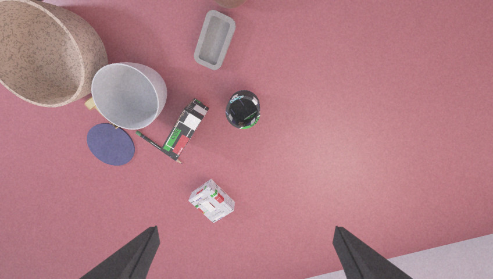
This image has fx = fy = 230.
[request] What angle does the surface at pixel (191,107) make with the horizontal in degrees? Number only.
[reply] 90
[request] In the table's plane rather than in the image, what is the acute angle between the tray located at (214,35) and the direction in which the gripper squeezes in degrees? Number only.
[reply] 67
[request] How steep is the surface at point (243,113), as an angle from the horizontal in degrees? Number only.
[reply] 0
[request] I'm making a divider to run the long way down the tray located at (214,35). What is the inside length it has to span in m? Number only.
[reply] 0.07
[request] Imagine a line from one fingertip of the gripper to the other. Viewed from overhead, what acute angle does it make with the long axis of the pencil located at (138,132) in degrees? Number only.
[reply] 41
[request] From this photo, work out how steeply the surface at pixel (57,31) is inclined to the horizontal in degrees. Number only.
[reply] 0
